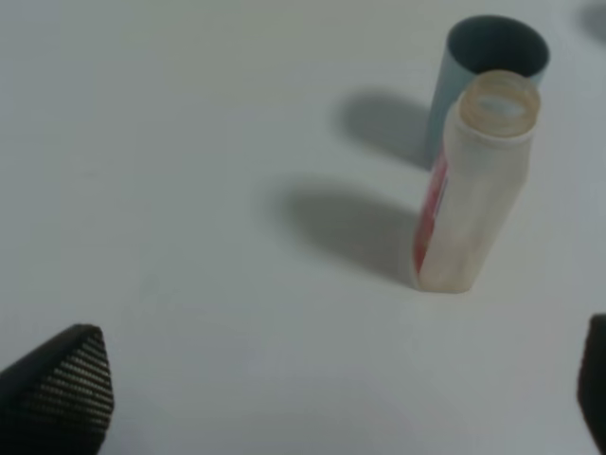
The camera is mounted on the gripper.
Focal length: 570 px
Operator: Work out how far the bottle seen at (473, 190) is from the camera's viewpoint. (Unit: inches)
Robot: 13
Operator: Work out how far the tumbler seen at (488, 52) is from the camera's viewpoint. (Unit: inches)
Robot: 16
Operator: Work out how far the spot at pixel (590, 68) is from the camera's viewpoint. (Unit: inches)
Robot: 21
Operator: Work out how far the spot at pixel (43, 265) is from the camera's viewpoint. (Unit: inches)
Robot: 15
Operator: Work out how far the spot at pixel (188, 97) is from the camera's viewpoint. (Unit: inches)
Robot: 20
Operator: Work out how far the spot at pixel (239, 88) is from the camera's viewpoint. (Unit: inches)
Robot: 20
